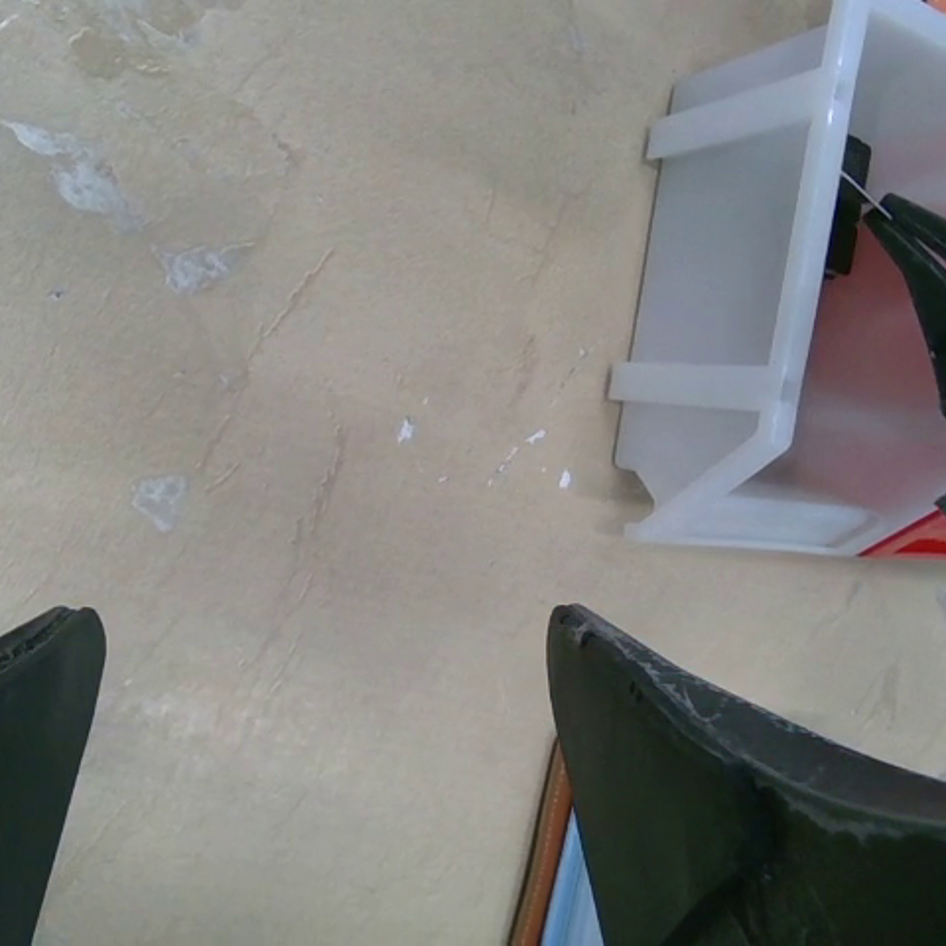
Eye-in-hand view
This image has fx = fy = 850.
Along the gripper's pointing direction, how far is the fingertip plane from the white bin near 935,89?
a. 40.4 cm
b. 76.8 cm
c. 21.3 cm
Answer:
c. 21.3 cm
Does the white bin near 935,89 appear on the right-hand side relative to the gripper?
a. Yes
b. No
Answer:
a. Yes
